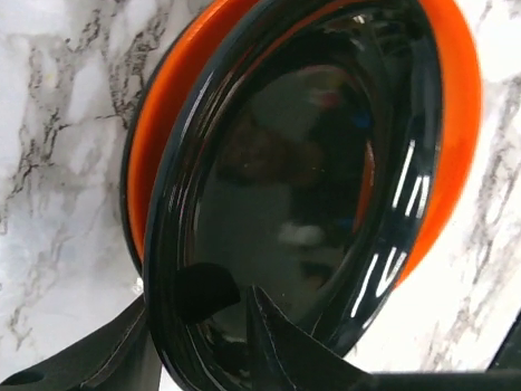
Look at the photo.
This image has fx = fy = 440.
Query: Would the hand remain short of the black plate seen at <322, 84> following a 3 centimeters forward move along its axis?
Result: Yes
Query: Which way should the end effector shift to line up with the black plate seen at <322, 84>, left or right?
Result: right
